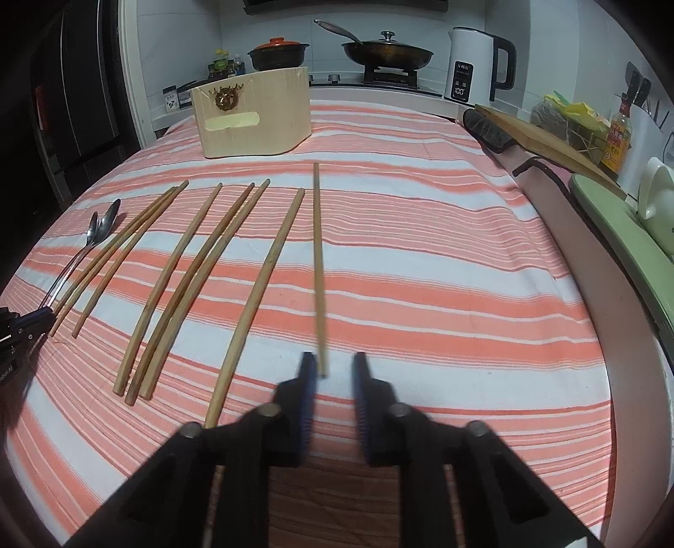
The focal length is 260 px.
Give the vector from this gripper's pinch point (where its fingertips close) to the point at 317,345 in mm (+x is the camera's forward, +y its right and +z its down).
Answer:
(4, -9, -9)

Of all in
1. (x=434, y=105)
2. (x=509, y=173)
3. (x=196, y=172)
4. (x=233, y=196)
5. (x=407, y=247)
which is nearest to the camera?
(x=407, y=247)

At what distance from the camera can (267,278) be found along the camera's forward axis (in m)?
0.16

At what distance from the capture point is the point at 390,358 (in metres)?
0.13

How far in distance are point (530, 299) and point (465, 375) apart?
0.268 ft

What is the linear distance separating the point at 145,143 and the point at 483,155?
3.432 feet

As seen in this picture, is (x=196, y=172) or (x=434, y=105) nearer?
(x=196, y=172)

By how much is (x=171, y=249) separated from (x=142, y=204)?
0.15 meters

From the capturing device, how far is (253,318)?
0.14 meters

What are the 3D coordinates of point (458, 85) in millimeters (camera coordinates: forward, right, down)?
(445, 325, -529)

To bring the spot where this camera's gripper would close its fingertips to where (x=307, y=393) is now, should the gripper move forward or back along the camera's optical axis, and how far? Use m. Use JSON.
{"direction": "back", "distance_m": 0.042}

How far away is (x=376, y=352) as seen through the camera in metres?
0.13

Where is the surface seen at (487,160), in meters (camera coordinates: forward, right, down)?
(0.302, 0.233, -0.197)

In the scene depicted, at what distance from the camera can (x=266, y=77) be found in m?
0.23

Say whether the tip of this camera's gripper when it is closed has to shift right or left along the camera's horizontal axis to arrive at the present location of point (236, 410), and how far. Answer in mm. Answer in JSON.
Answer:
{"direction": "left", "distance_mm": 47}

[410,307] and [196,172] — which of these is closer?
[410,307]

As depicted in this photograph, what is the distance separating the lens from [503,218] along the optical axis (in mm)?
199

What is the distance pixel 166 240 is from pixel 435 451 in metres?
0.24

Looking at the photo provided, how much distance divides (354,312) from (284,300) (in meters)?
0.04

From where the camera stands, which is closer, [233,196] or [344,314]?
[344,314]

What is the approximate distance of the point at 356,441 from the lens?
0.10m

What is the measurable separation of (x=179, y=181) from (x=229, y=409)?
12.46 inches

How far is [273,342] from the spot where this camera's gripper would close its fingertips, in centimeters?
3.4

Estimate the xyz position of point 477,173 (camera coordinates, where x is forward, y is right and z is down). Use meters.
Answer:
(0.253, 0.174, -0.142)

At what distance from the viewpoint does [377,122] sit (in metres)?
0.43

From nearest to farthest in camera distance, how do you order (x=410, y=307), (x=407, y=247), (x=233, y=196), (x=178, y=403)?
1. (x=178, y=403)
2. (x=410, y=307)
3. (x=407, y=247)
4. (x=233, y=196)

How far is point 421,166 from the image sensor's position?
271 millimetres
